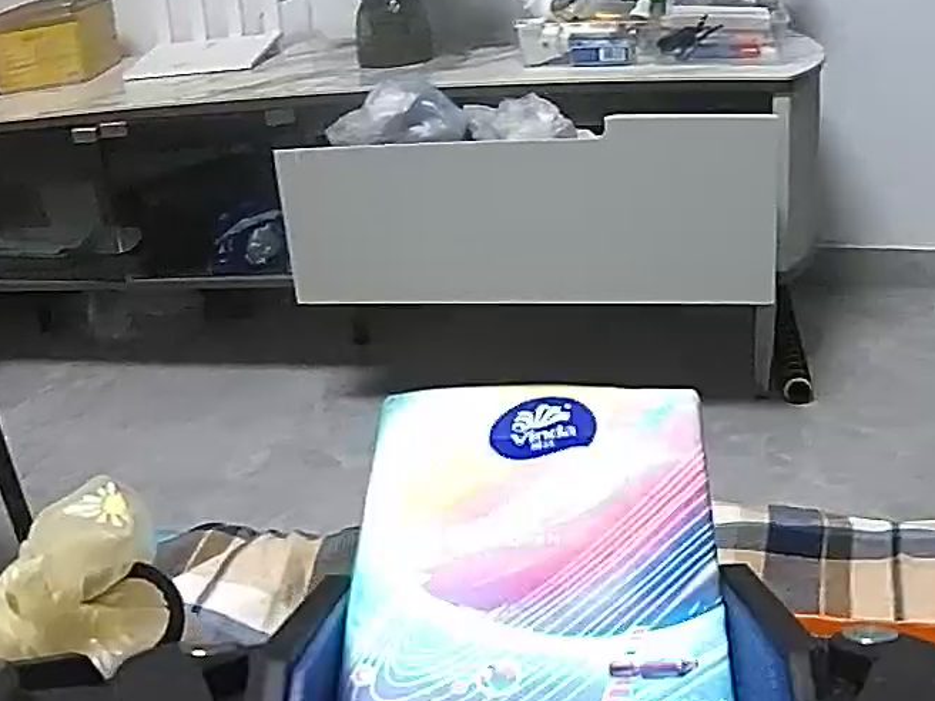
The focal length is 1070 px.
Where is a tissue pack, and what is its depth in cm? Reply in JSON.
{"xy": [533, 688], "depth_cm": 11.6}
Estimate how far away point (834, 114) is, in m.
1.639
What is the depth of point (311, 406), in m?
1.511
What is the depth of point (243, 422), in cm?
148.0
